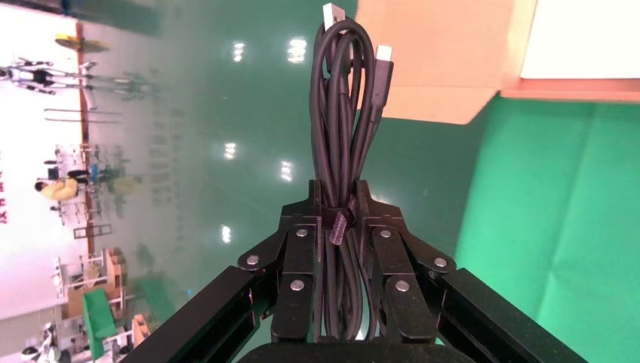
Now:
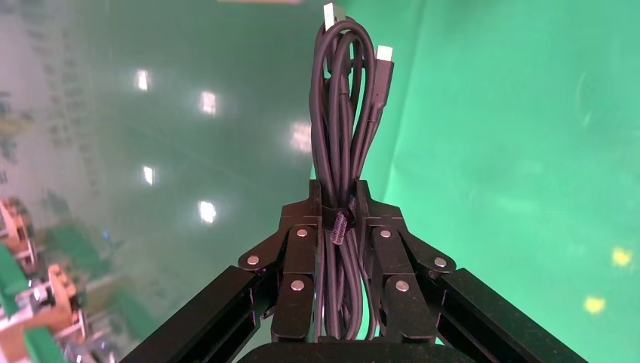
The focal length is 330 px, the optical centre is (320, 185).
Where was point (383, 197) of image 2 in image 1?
[540, 300]
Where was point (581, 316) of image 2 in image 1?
out of view
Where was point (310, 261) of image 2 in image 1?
on the gripper
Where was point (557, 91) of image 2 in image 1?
out of view
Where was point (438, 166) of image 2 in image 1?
[611, 277]
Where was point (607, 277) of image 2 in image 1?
out of view
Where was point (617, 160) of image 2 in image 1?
out of view
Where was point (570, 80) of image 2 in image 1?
out of view
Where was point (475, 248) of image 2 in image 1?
out of view
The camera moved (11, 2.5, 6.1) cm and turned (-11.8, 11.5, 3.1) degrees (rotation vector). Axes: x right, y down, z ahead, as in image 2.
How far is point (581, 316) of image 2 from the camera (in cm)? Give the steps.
Match in image 1: out of view, so can't triangulate
Estimated depth: about 32.0 cm
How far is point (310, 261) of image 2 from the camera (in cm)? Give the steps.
Match in image 1: it moves with the camera, so can't triangulate
Estimated depth: about 10.6 cm
